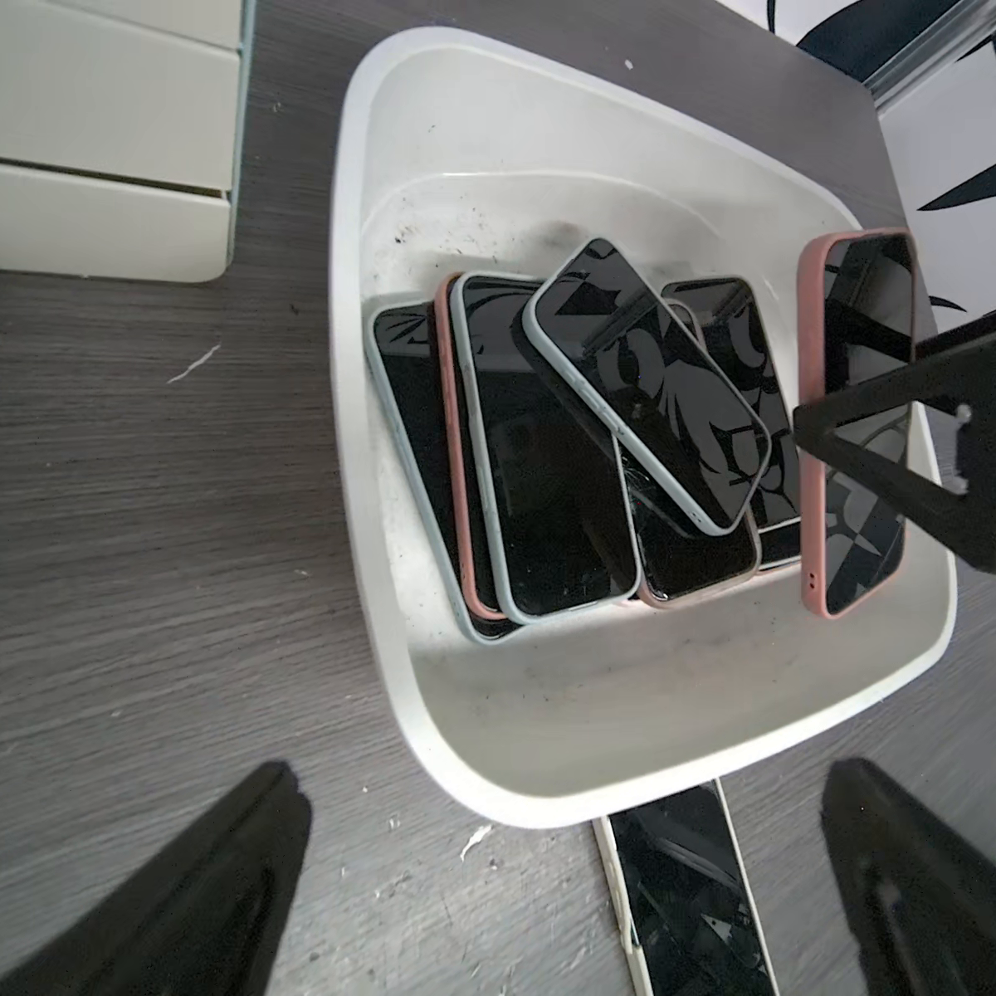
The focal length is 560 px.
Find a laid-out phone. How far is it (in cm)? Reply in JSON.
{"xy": [564, 558], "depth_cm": 25.1}
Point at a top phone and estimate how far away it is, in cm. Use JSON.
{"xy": [602, 329], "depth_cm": 27.7}
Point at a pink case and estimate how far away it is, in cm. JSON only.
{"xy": [813, 261], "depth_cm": 20.1}
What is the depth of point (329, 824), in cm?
20.6
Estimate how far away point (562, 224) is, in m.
0.316
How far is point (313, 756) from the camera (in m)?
0.208
